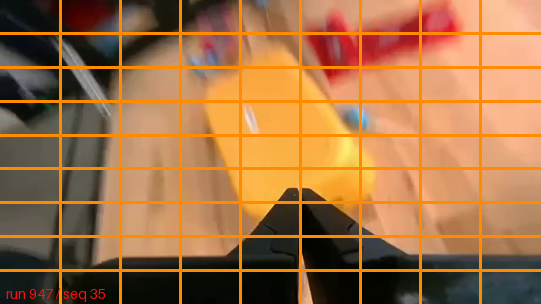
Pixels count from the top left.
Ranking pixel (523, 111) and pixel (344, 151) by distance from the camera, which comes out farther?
Pixel (523, 111) is deeper.
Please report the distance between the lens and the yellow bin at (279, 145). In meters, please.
About 0.245 metres.
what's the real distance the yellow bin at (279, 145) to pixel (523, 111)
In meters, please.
Roughly 0.231 metres.
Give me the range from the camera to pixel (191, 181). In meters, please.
Close to 0.383 metres.
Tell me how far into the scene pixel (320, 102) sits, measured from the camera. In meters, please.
That's 0.247 metres.
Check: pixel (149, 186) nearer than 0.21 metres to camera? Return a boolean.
false
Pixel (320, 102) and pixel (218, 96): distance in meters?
About 0.118 metres, straight-line.
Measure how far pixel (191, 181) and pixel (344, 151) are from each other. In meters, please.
Estimated: 0.240 metres.
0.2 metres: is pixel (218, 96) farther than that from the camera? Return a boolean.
true
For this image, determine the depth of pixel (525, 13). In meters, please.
I'd estimate 0.288 metres.
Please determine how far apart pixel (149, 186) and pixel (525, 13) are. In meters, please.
approx 0.508 metres
